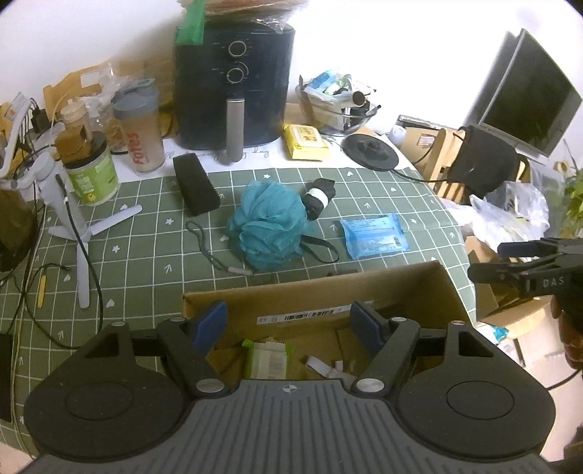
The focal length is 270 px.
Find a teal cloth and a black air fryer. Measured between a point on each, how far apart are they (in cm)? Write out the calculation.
Teal cloth: at (266, 228), depth ≈ 37.1 cm
Black air fryer: at (235, 76), depth ≈ 42.8 cm
Offset across the image ≈ 29.6 cm
Depth offset = 42.8 - 37.1 = 5.7 cm
Total distance = √(offset across the image² + depth offset²) = √(29.6² + 5.7²) = 30.1 cm
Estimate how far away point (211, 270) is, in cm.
40.6
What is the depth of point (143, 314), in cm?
34.3
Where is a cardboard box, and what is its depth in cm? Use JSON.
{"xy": [310, 311], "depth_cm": 26.7}
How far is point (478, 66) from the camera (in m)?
0.760
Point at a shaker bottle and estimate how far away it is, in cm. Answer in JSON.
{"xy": [134, 103], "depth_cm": 36.2}
